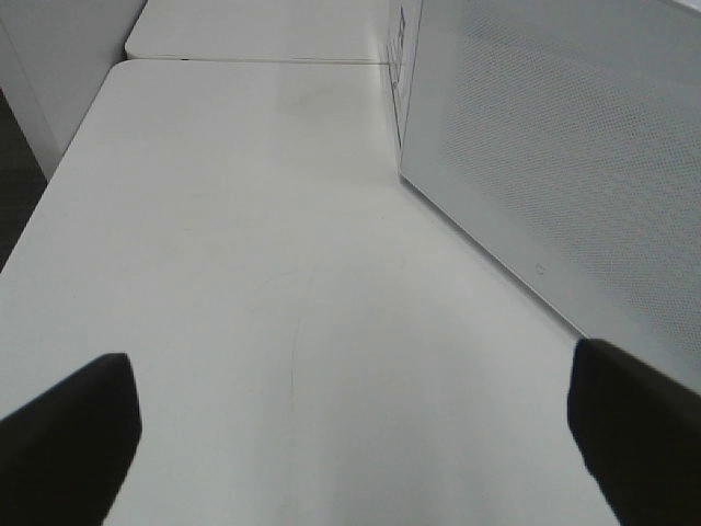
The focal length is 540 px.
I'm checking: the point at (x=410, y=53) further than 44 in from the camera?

Nope.

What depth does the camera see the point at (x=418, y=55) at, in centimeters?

About 44.8 cm.

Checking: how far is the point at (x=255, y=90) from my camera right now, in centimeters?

About 65.9 cm.

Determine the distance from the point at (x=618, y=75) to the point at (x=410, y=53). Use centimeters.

About 21.4 cm.

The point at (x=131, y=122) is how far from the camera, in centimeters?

About 61.0 cm.

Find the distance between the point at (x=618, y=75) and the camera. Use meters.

About 0.306 m.

